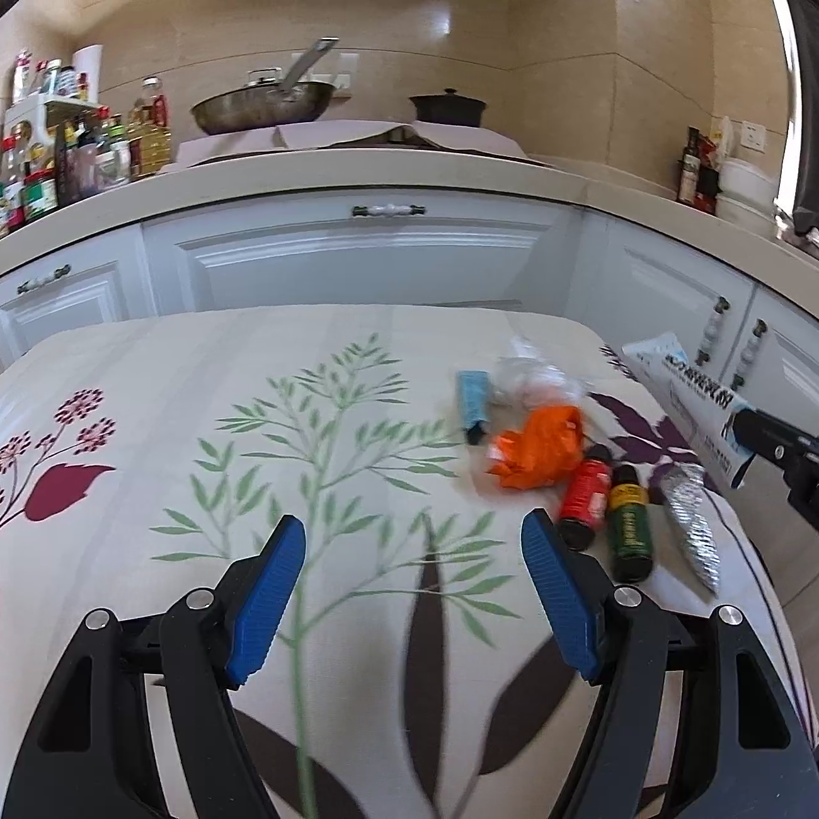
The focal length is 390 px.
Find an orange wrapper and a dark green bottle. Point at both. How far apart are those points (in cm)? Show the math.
Orange wrapper: at (538, 456), depth: about 18.8 cm
Dark green bottle: at (629, 501), depth: about 17.4 cm
Offset in the image plane: about 5.3 cm
Depth offset = 18.8 - 17.4 = 1.4 cm
Straight-line distance = sqrt(offset in the image plane^2 + depth offset^2) = sqrt(5.3^2 + 1.4^2) = 5.5 cm
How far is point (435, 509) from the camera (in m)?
0.19
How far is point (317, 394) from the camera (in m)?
0.27
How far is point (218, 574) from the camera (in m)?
0.15
